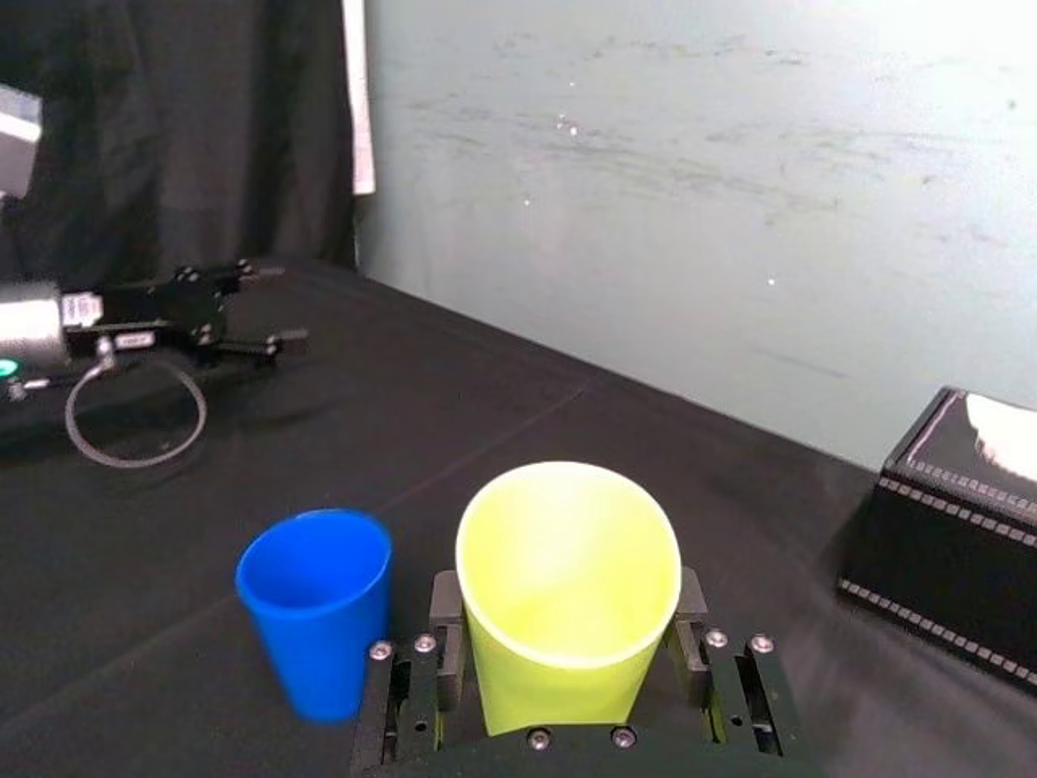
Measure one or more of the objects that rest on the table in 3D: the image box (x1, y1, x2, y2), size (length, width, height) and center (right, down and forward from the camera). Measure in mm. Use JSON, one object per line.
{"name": "blue cup", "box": [235, 509, 392, 723], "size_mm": [63, 63, 82], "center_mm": [-89, 109, 293]}

